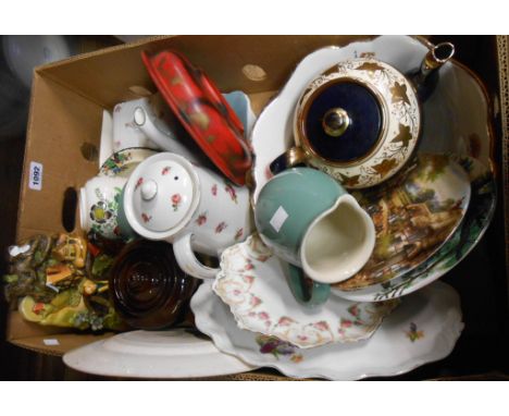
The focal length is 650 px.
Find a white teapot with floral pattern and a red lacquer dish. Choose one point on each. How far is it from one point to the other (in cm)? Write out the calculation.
White teapot with floral pattern: at (186, 209), depth: about 73.1 cm
Red lacquer dish: at (201, 112), depth: about 75.6 cm
Offset in the image plane: about 11.4 cm
Depth offset = 75.6 - 73.1 = 2.5 cm
Distance = sqrt(offset in the image plane^2 + depth offset^2) = sqrt(11.4^2 + 2.5^2) = 11.7 cm
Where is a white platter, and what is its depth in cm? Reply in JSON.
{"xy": [352, 361], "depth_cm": 77.1}
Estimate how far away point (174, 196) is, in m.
0.733
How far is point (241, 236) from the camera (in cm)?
83.9
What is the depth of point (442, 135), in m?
0.787
